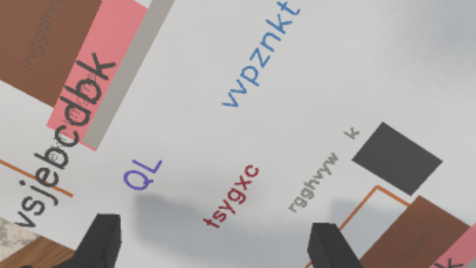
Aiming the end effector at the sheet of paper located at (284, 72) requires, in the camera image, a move up.
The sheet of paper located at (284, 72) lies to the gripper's right.
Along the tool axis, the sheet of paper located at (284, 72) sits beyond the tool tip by 1 inch.
